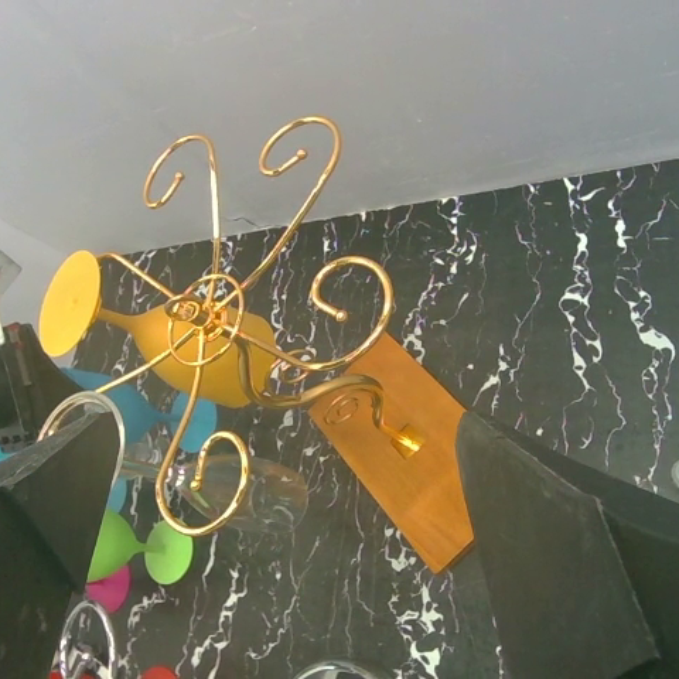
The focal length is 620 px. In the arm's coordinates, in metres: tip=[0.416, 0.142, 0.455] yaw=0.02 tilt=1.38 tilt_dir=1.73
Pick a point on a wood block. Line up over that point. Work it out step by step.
Wood block: pixel (415, 488)
Spot straight below the gripper: (594, 575)
Offset right in the picture ≈ -0.133 m
Offset up in the picture ≈ 0.082 m
Picture right, in the arm's axes = (cos(yaw), sin(yaw)) = (cos(0.02), sin(0.02)) = (1.000, 0.020)
Picture up, in the arm's axes = (-sin(yaw), cos(yaw)) = (-0.020, 1.000)
Move = offset right × picture right + offset up × picture up = -0.133 × (1.000, 0.020) + 0.082 × (-0.020, 1.000) = (-0.135, 0.079) m
New position = tip + move = (0.416, 0.142) + (-0.135, 0.079) = (0.281, 0.221) m
Length of the move = √((-0.135)² + 0.079²) = 0.156 m
Lined up already (within 0.02 m)? 0.156 ≥ 0.02, so no
